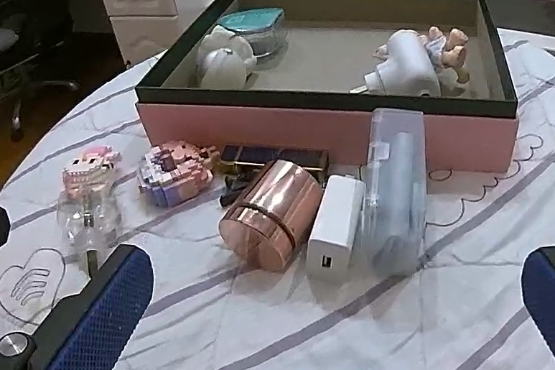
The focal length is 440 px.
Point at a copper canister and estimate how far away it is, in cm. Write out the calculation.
Location: (268, 221)
Endpoints: (242, 258), (306, 171)
Size in the image = √((306 − 242)² + (258 − 171)²) = 108 px
True size ≈ 6.5 cm
Depth = focal length × true size ÷ size in the image = 440 × 6.5 ÷ 108 = 26.5 cm
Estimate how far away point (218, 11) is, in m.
0.458
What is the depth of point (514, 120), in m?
0.277
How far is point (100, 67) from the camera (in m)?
1.995
